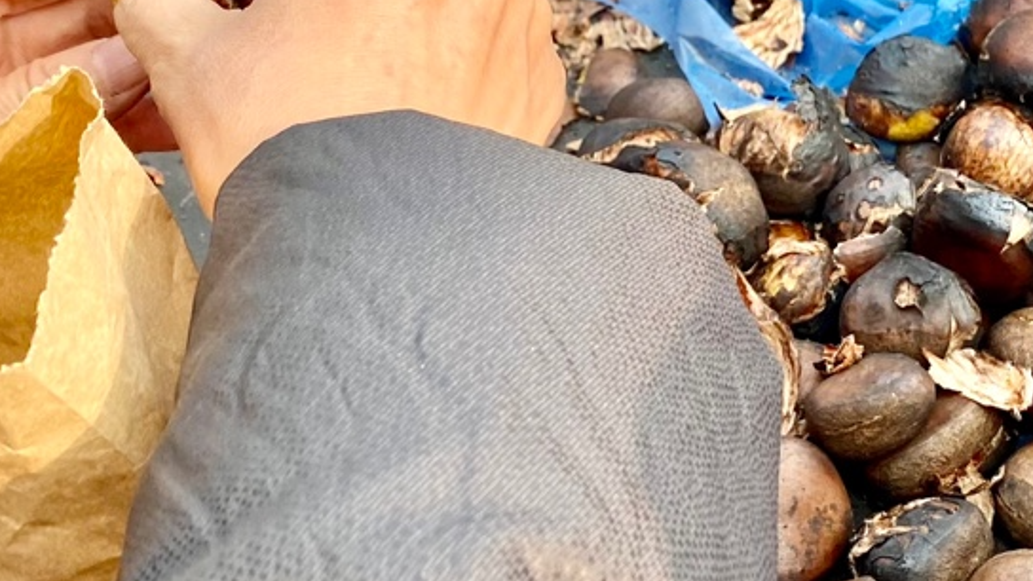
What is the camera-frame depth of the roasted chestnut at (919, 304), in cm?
48.7
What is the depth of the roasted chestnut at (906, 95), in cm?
55.9
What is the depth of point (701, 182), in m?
0.51
